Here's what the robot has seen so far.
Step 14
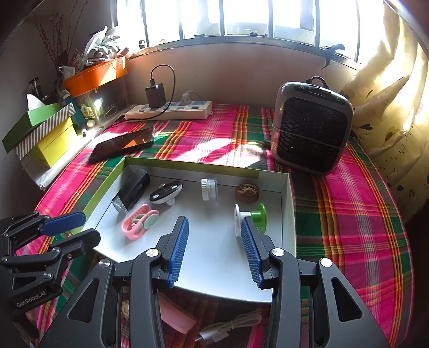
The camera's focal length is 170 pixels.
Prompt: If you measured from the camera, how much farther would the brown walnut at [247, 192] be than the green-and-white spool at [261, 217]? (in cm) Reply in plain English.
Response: It's 2.6 cm deeper.

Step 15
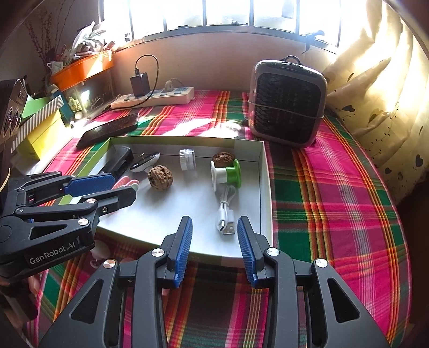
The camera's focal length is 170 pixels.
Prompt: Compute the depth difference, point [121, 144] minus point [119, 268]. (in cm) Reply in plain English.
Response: Roughly 17.0 cm.

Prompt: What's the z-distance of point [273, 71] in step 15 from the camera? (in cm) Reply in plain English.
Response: About 17.9 cm.

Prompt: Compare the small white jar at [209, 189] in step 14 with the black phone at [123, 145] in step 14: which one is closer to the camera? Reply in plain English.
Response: The closer one is the small white jar.

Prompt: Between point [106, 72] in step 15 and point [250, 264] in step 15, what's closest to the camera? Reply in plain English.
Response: Point [250, 264] in step 15.

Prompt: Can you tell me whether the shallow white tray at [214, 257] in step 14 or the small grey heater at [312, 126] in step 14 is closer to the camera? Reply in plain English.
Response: The shallow white tray is nearer.

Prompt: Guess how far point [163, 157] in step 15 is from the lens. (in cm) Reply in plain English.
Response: I'd estimate 23.7 cm.

